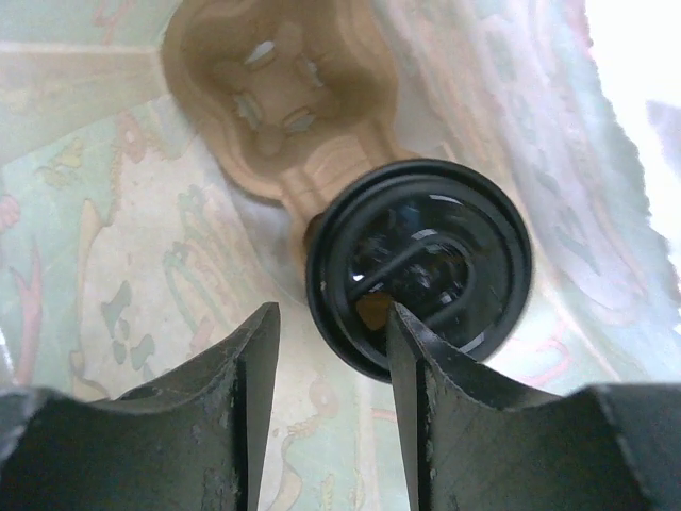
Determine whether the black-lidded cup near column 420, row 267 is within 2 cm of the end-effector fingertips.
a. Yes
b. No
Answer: b
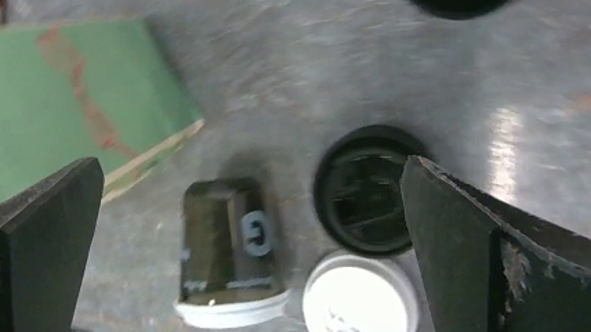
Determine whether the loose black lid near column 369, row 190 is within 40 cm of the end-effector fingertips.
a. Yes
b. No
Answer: a
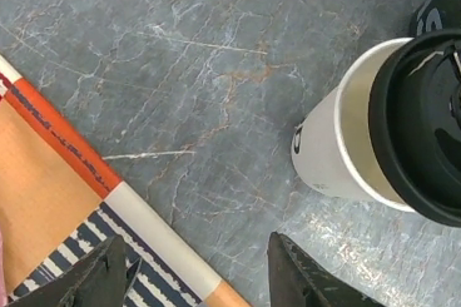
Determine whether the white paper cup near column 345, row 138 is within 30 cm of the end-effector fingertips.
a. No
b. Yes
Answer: b
